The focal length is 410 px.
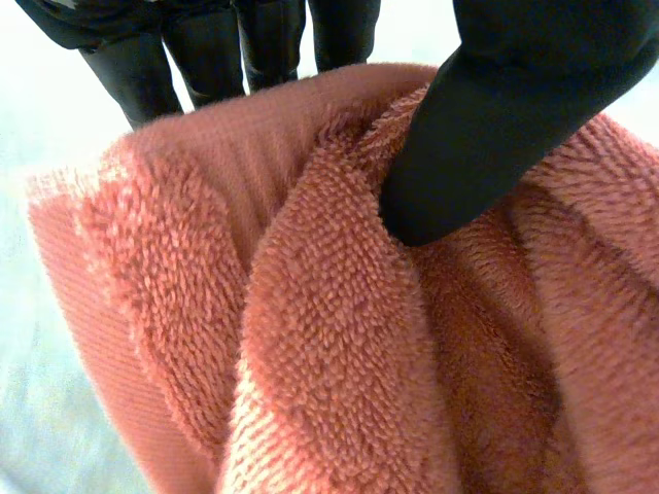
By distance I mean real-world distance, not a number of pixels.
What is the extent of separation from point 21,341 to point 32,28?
42.4 centimetres

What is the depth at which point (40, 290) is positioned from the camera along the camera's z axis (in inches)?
18.96

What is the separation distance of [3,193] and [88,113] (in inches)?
5.68

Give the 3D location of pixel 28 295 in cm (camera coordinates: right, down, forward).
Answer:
(-36.0, 5.4, 47.7)

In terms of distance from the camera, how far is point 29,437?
446 mm

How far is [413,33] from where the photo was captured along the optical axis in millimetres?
631

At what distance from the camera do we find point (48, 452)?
1.463ft

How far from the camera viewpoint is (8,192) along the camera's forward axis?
499mm

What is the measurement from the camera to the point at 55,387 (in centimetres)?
46.0

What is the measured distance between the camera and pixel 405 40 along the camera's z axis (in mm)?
626

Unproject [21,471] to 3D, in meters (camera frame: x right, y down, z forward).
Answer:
(-0.338, 0.242, 0.439)

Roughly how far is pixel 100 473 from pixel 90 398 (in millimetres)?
83

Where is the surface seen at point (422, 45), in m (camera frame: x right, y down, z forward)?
(0.144, -0.321, 0.628)

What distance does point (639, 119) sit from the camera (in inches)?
25.53

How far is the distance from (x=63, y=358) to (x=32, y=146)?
0.274 meters

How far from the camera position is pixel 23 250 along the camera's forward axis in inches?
19.20
